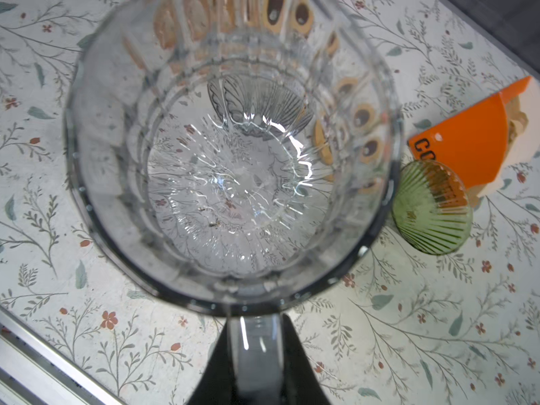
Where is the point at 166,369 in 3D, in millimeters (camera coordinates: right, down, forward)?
(-117, 177, 257)

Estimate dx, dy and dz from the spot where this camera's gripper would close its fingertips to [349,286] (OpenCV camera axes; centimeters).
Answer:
(10.8, 5.4, 20.8)

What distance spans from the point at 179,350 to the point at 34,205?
0.757 ft

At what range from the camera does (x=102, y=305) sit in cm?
25.3

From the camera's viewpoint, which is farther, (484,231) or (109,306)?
(484,231)

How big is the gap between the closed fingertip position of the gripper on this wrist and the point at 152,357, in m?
0.236

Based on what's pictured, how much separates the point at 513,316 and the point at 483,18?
1.531ft

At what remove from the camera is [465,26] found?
395mm

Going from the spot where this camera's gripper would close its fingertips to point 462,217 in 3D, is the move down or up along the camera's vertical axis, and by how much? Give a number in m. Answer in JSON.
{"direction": "up", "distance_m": 0.033}

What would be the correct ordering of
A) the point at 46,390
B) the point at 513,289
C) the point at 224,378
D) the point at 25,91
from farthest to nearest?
1. the point at 513,289
2. the point at 25,91
3. the point at 46,390
4. the point at 224,378

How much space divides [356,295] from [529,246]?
11.15 inches

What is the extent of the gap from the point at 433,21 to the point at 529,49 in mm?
192

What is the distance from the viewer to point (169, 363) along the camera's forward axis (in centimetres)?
25.8

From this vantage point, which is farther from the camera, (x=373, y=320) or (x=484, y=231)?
(x=484, y=231)

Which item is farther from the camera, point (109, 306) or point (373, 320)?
point (373, 320)

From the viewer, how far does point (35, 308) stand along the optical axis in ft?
0.793

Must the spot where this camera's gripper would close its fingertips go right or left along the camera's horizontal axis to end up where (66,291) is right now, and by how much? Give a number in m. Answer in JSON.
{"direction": "left", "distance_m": 0.225}

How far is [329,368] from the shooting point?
0.286 meters

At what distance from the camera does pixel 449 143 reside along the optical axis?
0.965 ft

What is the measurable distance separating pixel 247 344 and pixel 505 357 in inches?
17.35

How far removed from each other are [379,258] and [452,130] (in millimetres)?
173

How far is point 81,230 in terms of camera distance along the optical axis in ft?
0.849

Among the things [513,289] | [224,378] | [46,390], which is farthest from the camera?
[513,289]

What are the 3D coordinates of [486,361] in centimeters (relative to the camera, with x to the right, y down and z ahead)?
(28.8, 19.8, 32.2)

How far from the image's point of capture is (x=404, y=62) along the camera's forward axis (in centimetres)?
36.6

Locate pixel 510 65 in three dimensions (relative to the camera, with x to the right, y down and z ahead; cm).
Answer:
(40.6, -21.8, 39.9)

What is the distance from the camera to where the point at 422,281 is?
0.322 m
